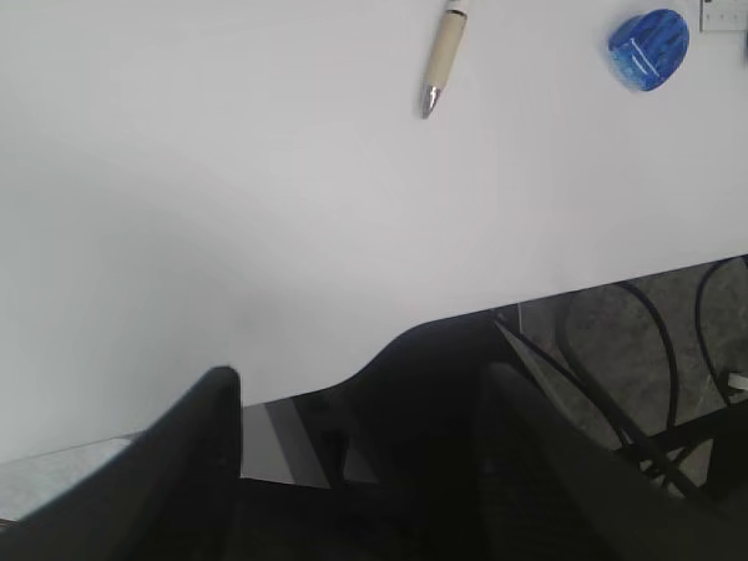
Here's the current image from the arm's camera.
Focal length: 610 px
The white pen seen at x=455, y=16 closer than 10 cm to the fingertips? (Y/N)
Answer: N
hmm, the blue translucent pencil sharpener seen at x=650, y=45... left of my hand or right?
Answer: right
Along the direction of approach, how far does the blue translucent pencil sharpener seen at x=650, y=45 lie ahead of the tips? Roughly is fine.
Answer: approximately 26 cm
Give the vertical distance between the gripper's pointing direction and the blue translucent pencil sharpener seen at x=650, y=45 in the hand-mounted camera view. Roughly is fine.
Answer: 6 cm up
